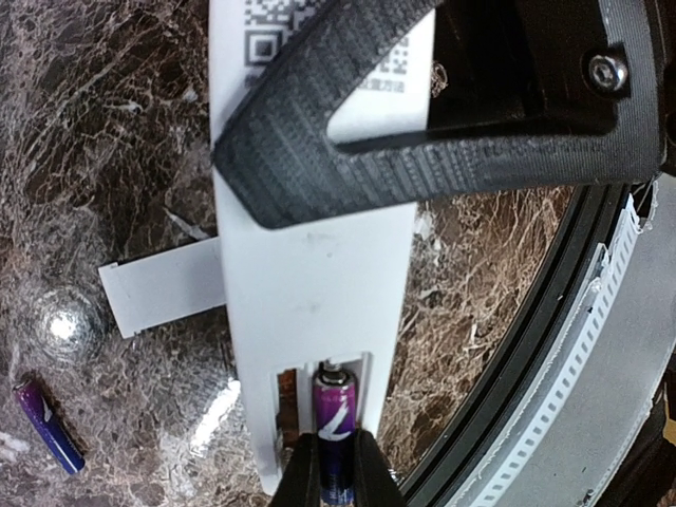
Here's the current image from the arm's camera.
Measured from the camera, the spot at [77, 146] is 3.9in away.
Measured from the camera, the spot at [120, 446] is 4.7in away.
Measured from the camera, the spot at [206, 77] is 4.4in away.
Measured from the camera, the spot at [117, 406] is 4.6in away.
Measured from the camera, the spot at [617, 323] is 10.2in away.
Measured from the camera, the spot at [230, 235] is 2.2in away.
